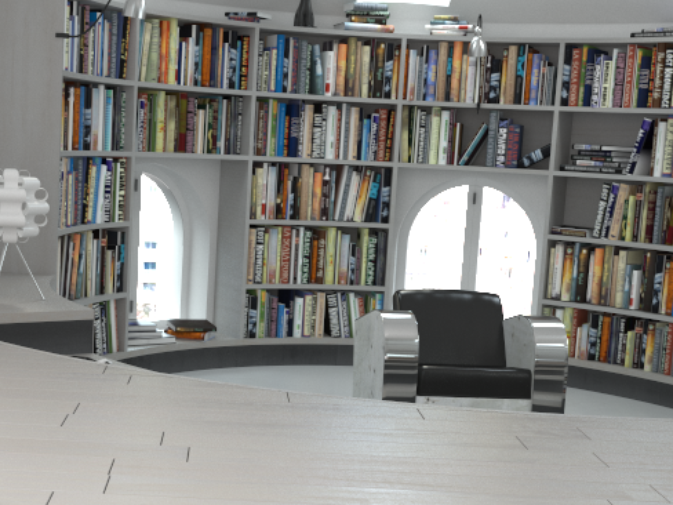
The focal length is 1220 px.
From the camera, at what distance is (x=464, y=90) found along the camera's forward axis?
7610 mm

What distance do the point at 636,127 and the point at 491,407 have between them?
2767 millimetres

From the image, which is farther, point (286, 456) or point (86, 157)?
point (86, 157)

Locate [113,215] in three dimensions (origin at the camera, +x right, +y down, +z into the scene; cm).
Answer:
(-120, -20, 654)

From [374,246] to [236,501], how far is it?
17.6 ft

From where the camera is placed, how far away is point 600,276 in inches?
290

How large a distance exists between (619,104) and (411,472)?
5027mm

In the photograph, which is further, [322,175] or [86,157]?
[322,175]

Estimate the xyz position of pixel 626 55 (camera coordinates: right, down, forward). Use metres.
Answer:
(1.65, -1.12, 7.26)

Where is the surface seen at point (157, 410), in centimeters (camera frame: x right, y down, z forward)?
(-45, 40, 306)

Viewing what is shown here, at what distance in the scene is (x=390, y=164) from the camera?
25.0 ft

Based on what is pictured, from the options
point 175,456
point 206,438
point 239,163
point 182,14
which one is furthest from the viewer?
point 239,163

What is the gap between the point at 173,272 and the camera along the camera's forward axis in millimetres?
17775

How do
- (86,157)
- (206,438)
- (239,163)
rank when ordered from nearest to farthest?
(206,438), (86,157), (239,163)

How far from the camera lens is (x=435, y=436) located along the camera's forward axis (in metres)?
2.99

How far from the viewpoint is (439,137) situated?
791 centimetres

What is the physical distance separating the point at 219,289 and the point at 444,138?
1.66 meters

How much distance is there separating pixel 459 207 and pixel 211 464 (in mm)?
30193

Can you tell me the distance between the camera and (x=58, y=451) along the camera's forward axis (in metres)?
2.60

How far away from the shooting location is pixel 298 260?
7.57 metres

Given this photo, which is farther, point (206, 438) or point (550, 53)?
point (550, 53)

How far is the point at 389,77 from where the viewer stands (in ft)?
24.9

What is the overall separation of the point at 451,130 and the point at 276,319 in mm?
1584
